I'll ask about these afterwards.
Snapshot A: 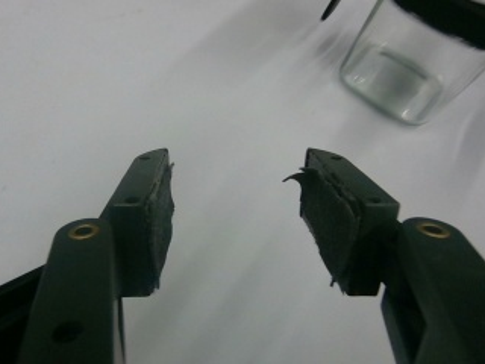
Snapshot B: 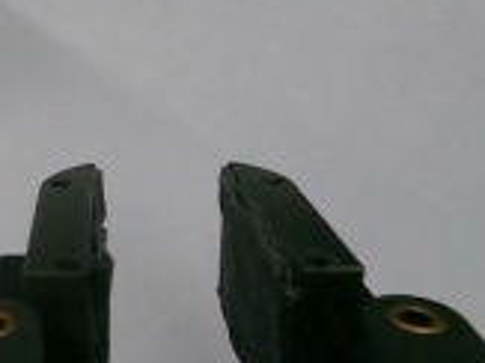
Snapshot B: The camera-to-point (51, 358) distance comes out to 0.073 m.
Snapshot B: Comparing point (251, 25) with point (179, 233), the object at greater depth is point (251, 25).
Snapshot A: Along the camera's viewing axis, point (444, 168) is 0.231 m out.
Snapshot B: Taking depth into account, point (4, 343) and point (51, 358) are 0.010 m apart.
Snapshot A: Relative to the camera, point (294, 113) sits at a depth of 0.233 m.
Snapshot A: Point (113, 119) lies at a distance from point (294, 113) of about 0.122 m.
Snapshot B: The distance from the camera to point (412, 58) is 0.289 m.
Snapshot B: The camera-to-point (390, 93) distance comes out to 0.273 m.
